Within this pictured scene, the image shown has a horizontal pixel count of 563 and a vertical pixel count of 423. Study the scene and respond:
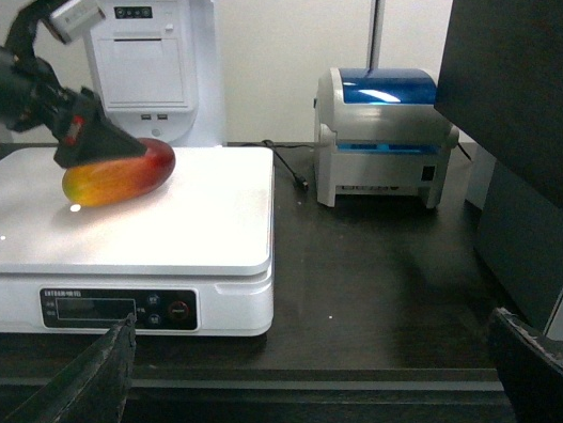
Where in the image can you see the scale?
(205, 234)

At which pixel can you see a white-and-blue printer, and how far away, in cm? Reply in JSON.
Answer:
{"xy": [386, 129], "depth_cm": 56.6}

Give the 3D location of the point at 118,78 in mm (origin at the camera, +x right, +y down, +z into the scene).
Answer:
(-220, -179, 579)

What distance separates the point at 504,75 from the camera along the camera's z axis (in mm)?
347

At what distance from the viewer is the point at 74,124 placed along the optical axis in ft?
1.133

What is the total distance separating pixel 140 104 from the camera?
59.7 cm

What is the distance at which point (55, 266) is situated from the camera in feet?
1.101

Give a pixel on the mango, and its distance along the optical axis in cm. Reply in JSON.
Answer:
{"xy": [119, 174], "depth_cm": 40.0}

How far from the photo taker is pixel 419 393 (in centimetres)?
37.6

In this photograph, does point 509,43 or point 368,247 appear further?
point 368,247

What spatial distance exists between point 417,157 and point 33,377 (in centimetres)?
50.1

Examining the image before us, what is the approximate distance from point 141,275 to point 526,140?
1.000 feet

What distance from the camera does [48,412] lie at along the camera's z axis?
2.64 inches

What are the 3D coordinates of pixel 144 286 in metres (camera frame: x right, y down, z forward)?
(-0.110, 0.061, 0.340)

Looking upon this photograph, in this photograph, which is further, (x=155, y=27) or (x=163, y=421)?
(x=155, y=27)

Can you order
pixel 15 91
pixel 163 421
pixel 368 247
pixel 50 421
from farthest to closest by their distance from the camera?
pixel 368 247 → pixel 163 421 → pixel 15 91 → pixel 50 421

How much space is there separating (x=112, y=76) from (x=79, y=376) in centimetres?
57.6

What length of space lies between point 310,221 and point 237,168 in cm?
13.1

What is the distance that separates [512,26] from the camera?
0.341 m

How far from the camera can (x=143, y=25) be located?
54.8 centimetres
